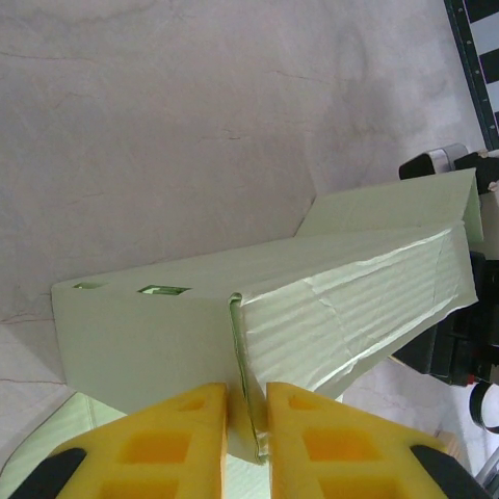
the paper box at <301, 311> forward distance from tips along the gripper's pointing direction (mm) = 20
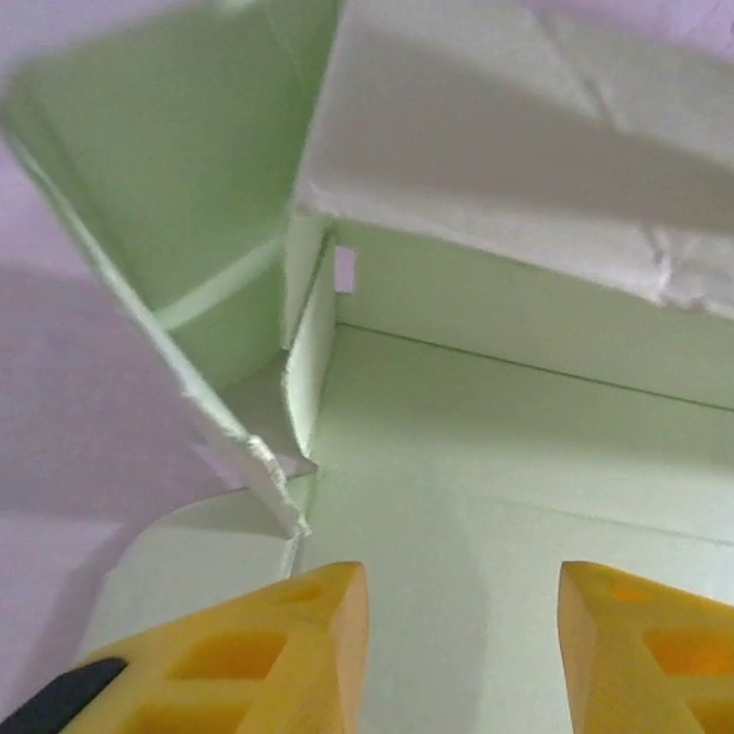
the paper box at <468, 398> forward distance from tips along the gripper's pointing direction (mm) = 73
